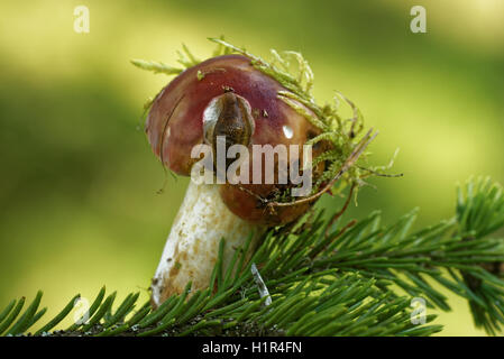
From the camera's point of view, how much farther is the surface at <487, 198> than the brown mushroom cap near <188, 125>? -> approximately 69 mm
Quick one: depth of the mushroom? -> approximately 250 mm
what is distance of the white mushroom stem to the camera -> approximately 257 mm
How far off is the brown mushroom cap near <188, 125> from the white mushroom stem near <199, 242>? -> approximately 41 mm
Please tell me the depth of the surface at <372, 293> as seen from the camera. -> approximately 234 mm
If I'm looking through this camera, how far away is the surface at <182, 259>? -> approximately 258 mm
